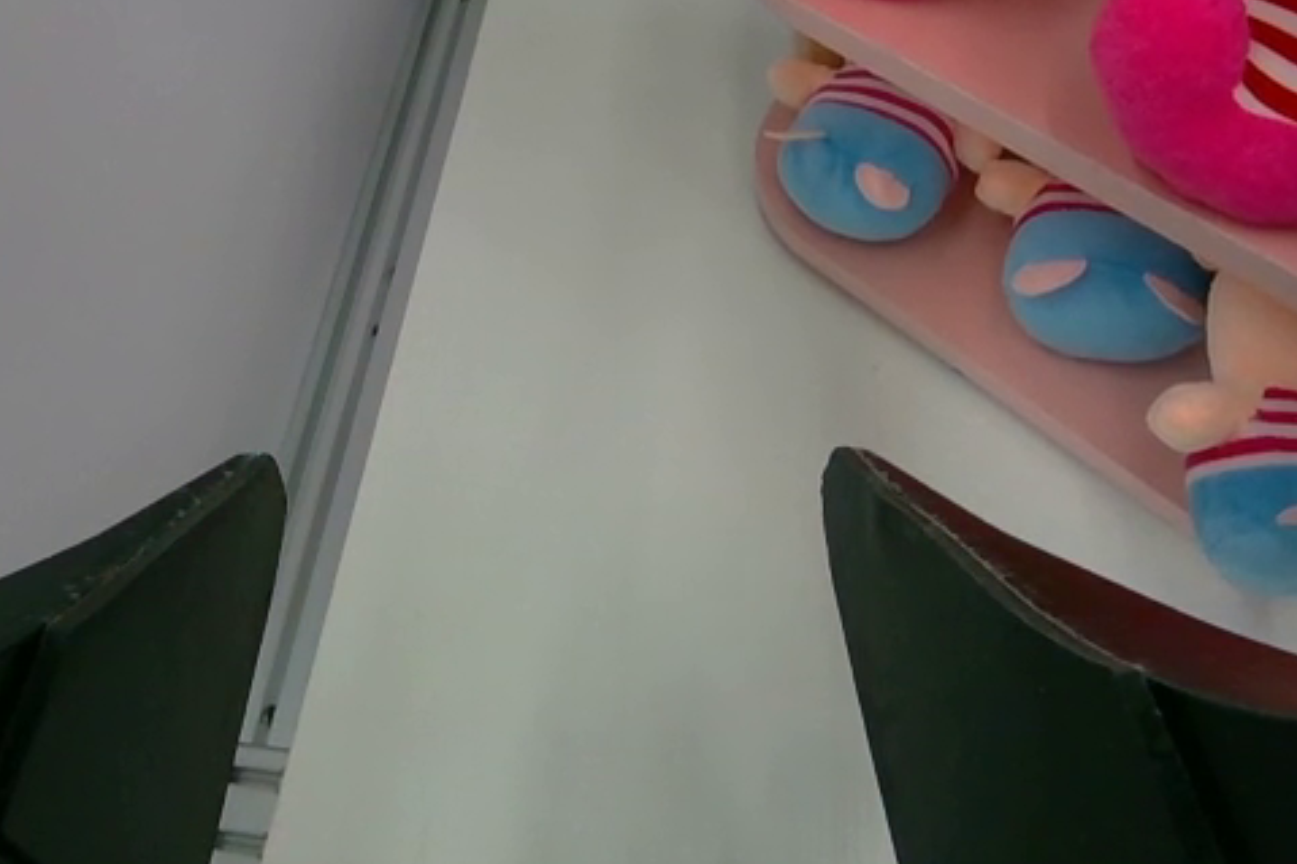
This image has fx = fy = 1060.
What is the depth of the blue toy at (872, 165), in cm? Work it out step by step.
Real span ≈ 8.2 cm
Edges: (798, 120), (941, 208)
Span in pixels = √((941 - 798)² + (208 - 120)²) = 168 px
Depth = focal length × real span / span in pixels = 1060 × 8.2 / 168 = 51.7 cm
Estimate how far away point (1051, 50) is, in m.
0.381
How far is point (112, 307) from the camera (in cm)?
50.2
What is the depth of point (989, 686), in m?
0.092
